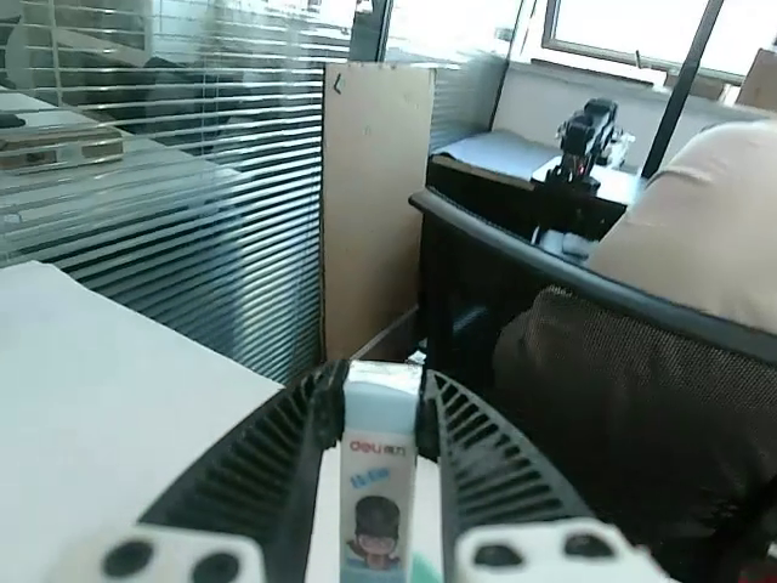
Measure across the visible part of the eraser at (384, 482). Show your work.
True size ~ 1.8 cm
Opposite edges: (341, 482), (415, 483)
Size in the image = sqrt((415 - 341)**2 + (483 - 482)**2) = 74 px
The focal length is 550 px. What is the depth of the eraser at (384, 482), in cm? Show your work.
Distance = focal length * true size / size in the image = 550 * 1.8 / 74 = 13.4 cm
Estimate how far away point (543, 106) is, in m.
2.159
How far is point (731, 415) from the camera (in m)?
0.530
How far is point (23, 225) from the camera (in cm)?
66.1
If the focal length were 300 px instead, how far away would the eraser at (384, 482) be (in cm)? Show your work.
Distance = focal length * true size / size in the image = 300 * 1.8 / 74 = 7.3 cm
